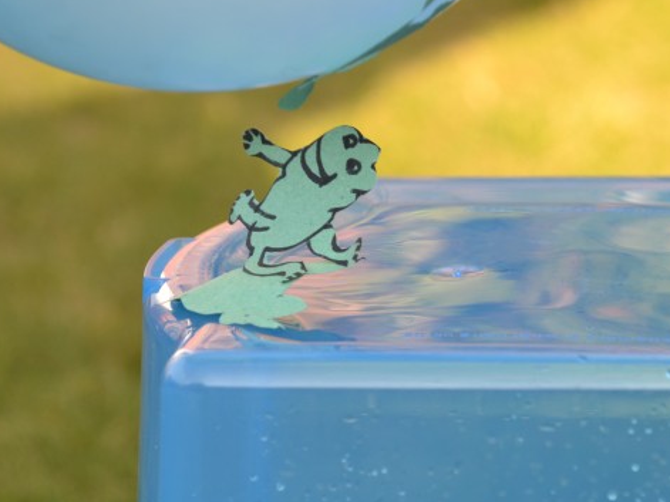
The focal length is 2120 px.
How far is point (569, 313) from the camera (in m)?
0.457
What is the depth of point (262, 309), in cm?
44.8
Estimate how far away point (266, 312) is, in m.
0.448
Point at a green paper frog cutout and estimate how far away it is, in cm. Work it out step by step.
Pixel: (290, 226)
Edges: (225, 323), (354, 128)
Size in pixels = √((354 − 225)² + (323 − 128)²) = 234 px
True size ≈ 5.0 cm
Depth = focal length × true size / size in pixels = 2120 × 5.0 / 234 = 45.3 cm
